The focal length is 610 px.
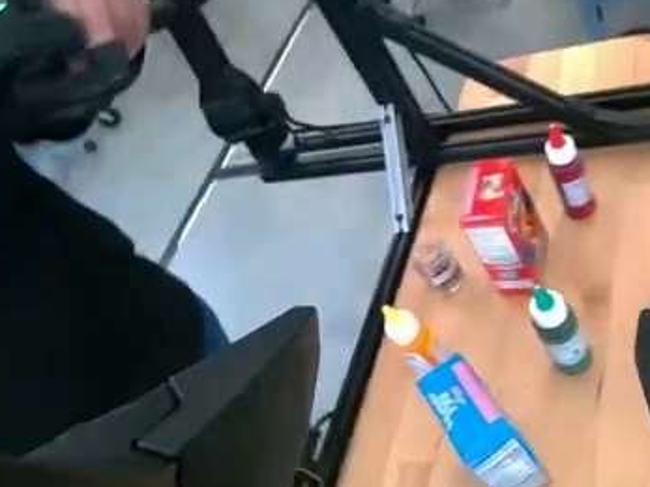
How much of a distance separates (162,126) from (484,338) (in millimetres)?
3114

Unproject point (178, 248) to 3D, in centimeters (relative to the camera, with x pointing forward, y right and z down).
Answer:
(261.7, -57.8, 1.7)

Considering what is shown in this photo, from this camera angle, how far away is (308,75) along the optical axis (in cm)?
287.8

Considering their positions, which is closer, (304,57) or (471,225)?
(471,225)

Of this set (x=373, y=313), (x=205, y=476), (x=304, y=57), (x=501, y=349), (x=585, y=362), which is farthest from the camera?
(x=304, y=57)

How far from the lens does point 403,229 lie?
72.8 centimetres

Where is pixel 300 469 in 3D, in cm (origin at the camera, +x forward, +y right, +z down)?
(56.0, -1.9, 20.2)

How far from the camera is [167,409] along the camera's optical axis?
7.3 cm

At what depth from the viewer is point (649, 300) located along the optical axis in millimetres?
510

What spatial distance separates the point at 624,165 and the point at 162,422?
64.9 cm

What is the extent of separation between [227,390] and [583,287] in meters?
0.545

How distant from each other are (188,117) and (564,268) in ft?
9.810

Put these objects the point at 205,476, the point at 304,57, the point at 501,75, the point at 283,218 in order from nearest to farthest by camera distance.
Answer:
the point at 205,476 → the point at 501,75 → the point at 283,218 → the point at 304,57

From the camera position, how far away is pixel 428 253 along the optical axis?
0.615m

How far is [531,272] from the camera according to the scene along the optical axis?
559mm

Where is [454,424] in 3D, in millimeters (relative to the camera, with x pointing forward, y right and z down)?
(410, 89, 124)

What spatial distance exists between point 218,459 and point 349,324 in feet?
5.901

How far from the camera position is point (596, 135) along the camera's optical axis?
0.637 meters

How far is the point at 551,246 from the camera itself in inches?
23.75

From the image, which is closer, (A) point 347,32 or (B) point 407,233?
(A) point 347,32

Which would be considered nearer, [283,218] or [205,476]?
[205,476]

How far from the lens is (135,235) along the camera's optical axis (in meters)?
2.860

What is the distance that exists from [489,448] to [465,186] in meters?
0.392
